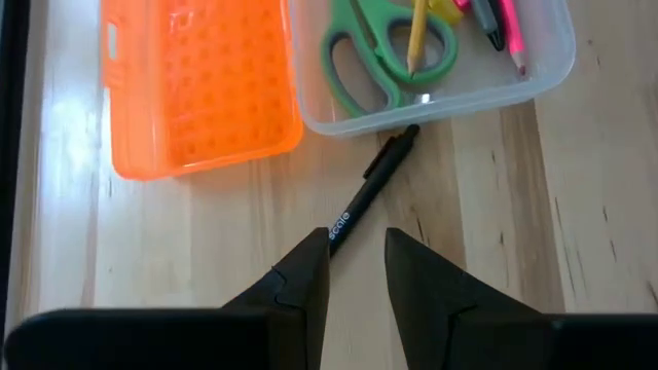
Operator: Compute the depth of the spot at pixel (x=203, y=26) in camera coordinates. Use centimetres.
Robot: 24.9cm
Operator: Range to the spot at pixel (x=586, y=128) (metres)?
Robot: 0.170m
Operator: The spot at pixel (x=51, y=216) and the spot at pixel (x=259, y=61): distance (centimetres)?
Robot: 22.4cm
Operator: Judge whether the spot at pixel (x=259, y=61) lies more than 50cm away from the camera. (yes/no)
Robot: No
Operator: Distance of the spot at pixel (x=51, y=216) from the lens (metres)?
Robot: 0.280m
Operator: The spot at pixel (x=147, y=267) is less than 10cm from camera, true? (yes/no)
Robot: No
